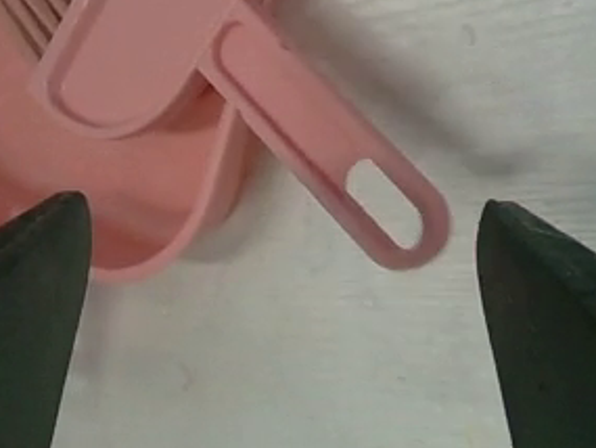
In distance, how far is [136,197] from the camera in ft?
0.89

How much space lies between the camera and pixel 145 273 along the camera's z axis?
237mm

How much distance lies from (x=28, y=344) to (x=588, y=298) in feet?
0.25

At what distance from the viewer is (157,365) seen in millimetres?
287

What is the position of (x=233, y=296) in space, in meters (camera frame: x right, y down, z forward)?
(-0.020, 0.022, 0.262)

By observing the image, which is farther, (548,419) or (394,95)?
(394,95)

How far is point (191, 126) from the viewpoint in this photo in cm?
24.9

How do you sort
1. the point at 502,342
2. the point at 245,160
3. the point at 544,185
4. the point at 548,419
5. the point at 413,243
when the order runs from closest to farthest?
1. the point at 548,419
2. the point at 502,342
3. the point at 544,185
4. the point at 413,243
5. the point at 245,160

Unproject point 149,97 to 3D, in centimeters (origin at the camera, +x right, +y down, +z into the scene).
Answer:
(-4.3, -3.7, 23.5)

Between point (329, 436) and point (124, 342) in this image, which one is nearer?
point (329, 436)

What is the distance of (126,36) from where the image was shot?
0.773 feet

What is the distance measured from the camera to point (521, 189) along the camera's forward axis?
8.07 inches

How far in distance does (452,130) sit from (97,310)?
15.0cm

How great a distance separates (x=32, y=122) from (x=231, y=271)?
3.66 inches

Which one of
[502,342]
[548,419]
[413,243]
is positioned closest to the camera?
[548,419]

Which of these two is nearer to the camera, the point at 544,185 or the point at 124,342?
the point at 544,185

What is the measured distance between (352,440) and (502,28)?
0.422 feet

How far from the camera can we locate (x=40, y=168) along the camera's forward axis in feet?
0.96

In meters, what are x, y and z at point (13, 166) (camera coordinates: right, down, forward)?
(-0.103, -0.021, 0.298)

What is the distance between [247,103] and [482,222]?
0.08 meters

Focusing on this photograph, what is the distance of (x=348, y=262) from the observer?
0.777ft

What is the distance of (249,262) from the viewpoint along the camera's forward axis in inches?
10.04

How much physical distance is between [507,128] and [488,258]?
0.222 feet
